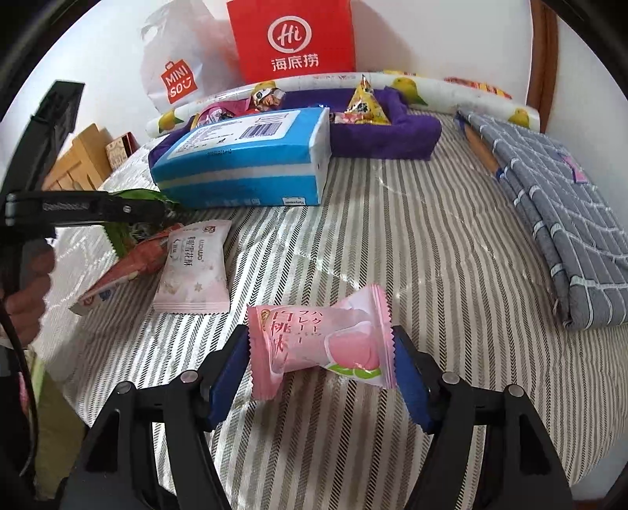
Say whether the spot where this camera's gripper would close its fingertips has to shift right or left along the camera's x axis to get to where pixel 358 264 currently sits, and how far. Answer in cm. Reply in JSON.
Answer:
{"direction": "right", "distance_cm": 2.3}

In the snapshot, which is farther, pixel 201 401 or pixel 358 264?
pixel 358 264

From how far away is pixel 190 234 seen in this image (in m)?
0.156

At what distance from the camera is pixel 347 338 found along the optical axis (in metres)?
0.105

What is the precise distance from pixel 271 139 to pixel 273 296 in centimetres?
10.7

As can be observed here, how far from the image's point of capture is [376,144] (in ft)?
0.701

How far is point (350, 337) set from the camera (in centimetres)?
10.5

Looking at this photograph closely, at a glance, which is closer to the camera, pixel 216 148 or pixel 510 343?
pixel 510 343

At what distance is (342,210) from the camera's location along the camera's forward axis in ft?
0.598

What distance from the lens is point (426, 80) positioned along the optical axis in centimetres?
29.4

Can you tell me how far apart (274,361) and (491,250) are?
163mm

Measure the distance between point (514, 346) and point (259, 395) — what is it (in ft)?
0.476

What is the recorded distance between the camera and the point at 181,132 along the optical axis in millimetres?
293

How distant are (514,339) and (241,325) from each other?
155 mm

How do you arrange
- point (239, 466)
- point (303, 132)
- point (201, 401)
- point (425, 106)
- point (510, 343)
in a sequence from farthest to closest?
1. point (425, 106)
2. point (303, 132)
3. point (510, 343)
4. point (239, 466)
5. point (201, 401)

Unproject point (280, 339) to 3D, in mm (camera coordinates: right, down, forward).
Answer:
(-18, 34, 108)

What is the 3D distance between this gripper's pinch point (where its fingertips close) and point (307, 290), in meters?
0.027

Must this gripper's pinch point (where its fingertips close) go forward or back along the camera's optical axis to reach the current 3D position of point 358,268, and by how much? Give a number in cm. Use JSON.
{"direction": "forward", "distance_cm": 1.9}

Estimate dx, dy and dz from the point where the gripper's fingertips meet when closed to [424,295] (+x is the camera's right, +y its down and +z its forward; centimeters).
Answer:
(6.1, -1.9, 0.3)

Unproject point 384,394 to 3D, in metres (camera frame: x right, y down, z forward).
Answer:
(0.032, 0.062, 0.104)

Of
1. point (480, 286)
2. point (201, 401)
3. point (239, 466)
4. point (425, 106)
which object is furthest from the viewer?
point (425, 106)

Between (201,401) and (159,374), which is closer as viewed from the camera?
(201,401)

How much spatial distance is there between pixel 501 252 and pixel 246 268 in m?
0.186

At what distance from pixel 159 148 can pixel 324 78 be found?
289mm

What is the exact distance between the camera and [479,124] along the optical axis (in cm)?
21.3

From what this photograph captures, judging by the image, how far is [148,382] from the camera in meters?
0.111

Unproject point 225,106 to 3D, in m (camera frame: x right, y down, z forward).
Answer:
(-0.125, -0.216, 0.257)
